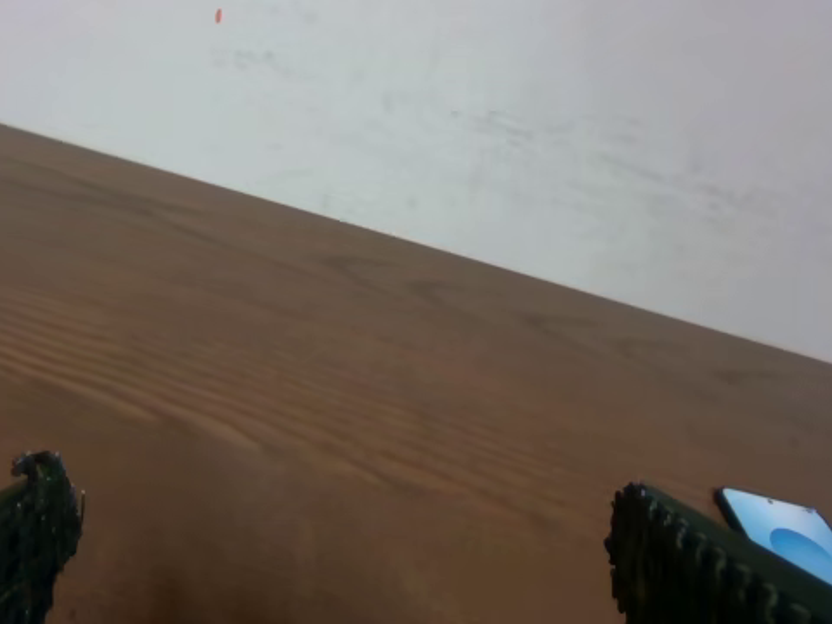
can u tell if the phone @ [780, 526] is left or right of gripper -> Right
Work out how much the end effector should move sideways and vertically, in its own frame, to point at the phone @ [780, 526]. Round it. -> Right 28 centimeters; down 21 centimeters
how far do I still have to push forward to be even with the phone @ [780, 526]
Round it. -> 19 centimeters
